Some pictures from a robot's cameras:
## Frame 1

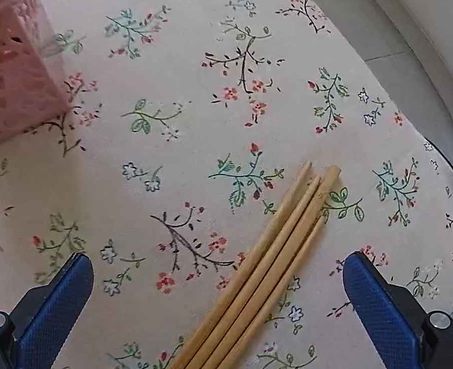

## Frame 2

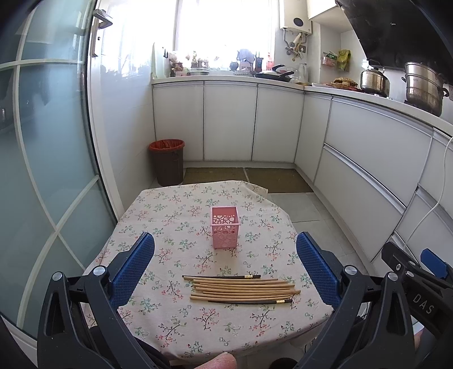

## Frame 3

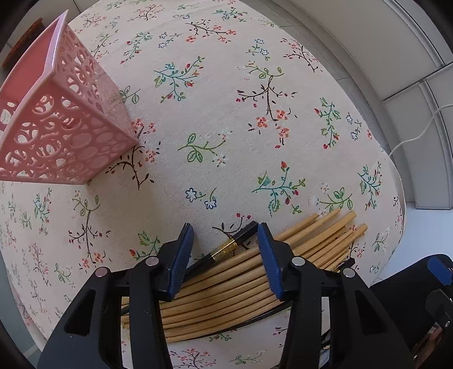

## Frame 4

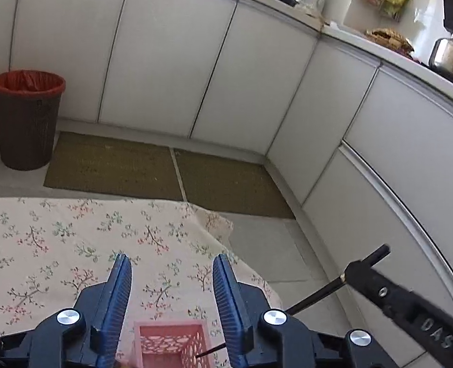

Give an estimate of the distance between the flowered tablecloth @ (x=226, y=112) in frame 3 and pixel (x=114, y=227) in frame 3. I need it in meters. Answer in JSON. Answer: {"value_m": 0.129}
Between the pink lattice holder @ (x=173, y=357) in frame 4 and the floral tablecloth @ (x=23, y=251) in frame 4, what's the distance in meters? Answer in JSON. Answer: {"value_m": 0.272}
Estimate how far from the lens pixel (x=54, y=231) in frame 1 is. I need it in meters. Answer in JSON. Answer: {"value_m": 0.154}
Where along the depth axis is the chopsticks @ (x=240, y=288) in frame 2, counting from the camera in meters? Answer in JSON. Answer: {"value_m": 0.371}
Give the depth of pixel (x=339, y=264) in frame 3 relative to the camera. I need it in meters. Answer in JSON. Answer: {"value_m": 0.133}
